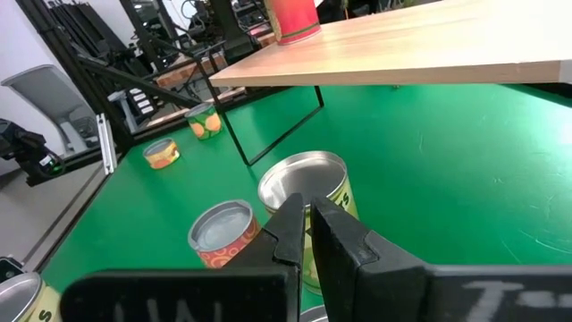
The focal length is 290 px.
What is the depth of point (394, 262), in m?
0.061
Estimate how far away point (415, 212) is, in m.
0.274
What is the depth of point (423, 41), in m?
0.223
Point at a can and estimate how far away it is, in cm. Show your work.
Location: (225, 228)
Endpoints: (197, 253), (250, 206)
Size in pixels = √((250 − 197)² + (253 − 206)²) = 71 px
Actual size ≈ 6.1 cm
Depth = focal length × actual size ÷ size in pixels = 290 × 6.1 ÷ 71 = 24.9 cm
